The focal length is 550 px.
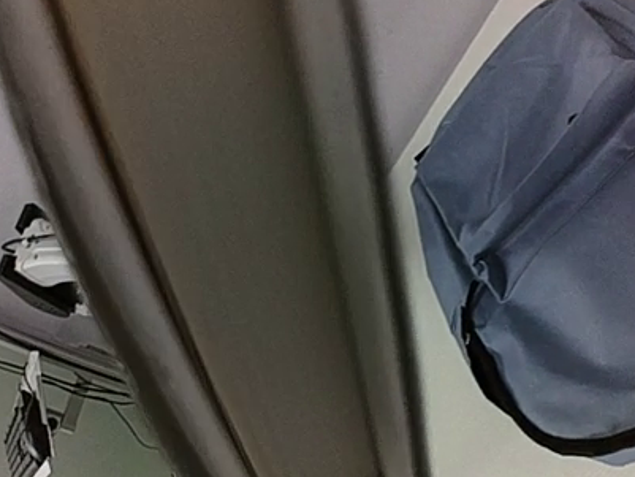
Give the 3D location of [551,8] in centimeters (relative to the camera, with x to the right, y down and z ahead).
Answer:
(21.6, -21.7, 44.8)

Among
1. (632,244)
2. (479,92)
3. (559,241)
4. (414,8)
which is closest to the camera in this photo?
(632,244)

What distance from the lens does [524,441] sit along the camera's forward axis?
423mm

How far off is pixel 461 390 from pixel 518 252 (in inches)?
6.97

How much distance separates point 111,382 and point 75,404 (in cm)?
10.1

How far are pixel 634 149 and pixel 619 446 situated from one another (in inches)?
8.06

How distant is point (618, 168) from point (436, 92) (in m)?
0.513

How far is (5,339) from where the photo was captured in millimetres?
805

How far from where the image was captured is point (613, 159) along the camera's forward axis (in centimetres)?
35.3

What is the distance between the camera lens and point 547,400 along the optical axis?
328 mm

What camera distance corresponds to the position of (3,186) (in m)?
0.729

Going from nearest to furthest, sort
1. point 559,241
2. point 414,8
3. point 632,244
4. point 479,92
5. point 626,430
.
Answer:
point 626,430 < point 632,244 < point 559,241 < point 479,92 < point 414,8

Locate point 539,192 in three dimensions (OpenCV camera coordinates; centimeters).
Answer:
(16.8, -3.6, 39.1)

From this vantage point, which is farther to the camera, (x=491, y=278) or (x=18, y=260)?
(x=18, y=260)

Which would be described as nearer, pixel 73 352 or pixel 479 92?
pixel 479 92

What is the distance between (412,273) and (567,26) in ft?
1.189

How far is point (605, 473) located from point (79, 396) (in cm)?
88.9

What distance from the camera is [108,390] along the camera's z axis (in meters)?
0.924

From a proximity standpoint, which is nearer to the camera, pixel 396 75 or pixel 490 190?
pixel 490 190

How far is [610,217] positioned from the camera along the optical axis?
13.60 inches

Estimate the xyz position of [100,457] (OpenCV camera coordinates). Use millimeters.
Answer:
(-640, 630, 1423)

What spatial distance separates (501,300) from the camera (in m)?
0.422

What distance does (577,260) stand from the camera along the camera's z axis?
361mm
